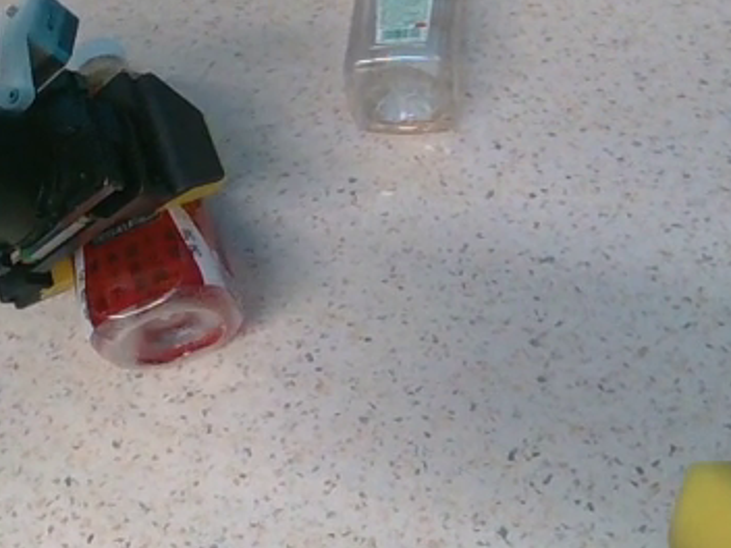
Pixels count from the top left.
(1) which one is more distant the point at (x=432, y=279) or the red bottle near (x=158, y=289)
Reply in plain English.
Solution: Comparing how far the point at (x=432, y=279) and the red bottle near (x=158, y=289) are from the camera, the farther is the point at (x=432, y=279).
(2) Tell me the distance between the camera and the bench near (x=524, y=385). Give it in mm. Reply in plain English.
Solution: The depth of the bench near (x=524, y=385) is 365 mm.
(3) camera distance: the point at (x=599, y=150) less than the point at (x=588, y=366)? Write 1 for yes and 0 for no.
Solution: 0
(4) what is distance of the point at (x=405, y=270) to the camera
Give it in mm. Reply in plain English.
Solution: The distance from the camera to the point at (x=405, y=270) comes out to 403 mm.
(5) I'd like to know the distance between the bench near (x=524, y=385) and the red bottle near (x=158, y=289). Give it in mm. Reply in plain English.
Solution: The actual distance between the bench near (x=524, y=385) and the red bottle near (x=158, y=289) is close to 161 mm.
